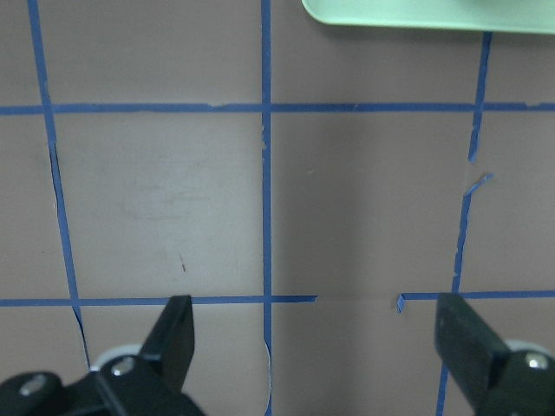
The range from the camera to the spot at (461, 175) is 47.7 cm.
In camera coordinates, the spot at (462, 375) has a depth of 12.2 cm.
Taking depth into account, the spot at (463, 148) and the spot at (134, 328) are 45.7 cm apart.
